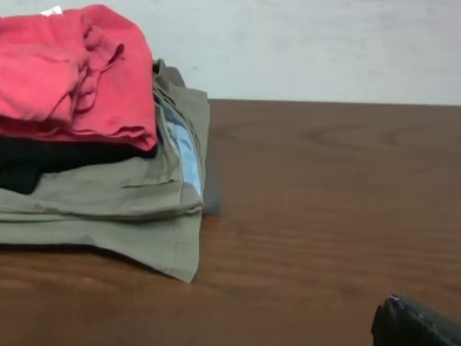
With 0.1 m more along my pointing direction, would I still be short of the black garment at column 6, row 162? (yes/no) Yes
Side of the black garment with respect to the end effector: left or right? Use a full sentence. Horizontally, the black garment is offset from the gripper to the left.
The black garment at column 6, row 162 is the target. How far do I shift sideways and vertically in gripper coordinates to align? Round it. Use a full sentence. In gripper coordinates, pointing the fingers straight at the black garment at column 6, row 162 calls for a shift of 0.12 m left and 0.08 m down.
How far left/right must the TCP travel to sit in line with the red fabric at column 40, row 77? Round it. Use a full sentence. The left/right displacement of the red fabric relative to the tool tip is 0.10 m left.
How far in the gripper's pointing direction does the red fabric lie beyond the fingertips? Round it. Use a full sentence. Projected onto the approach axis, the distance from the fingertips to the red fabric comes to 0.26 m.
